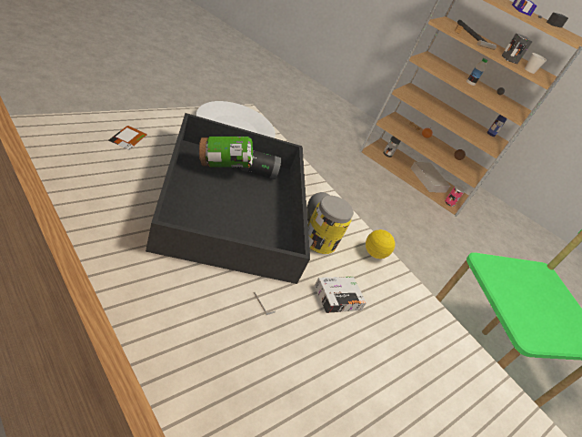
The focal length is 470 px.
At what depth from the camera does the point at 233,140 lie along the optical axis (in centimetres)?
107.0

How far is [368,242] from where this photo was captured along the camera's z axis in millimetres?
1068

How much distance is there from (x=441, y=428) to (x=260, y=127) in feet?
2.876

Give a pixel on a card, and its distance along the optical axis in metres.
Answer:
(127,137), 1.117 metres

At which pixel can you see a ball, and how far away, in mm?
(380, 244), 1051 mm

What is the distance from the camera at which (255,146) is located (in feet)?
3.922

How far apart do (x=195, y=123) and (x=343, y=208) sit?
427mm

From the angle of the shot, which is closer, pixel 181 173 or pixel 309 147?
pixel 181 173

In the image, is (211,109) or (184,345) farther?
(211,109)

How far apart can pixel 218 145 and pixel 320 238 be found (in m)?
0.309

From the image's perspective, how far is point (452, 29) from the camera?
8.440 ft

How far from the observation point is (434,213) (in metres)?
2.827

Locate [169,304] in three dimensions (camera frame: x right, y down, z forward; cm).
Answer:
(-20.9, 14.8, 81.7)

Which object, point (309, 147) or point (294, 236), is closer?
point (294, 236)

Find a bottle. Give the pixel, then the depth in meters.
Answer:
[264,165], 1.141 meters

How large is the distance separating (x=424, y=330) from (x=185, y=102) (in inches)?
88.38

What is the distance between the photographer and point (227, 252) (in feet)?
2.921

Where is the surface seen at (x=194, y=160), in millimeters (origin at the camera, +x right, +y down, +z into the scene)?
(-231, -138, 1134)

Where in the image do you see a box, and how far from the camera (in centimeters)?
(339, 294), 93.3 centimeters

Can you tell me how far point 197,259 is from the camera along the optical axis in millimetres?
902

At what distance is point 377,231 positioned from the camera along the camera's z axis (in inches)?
42.12
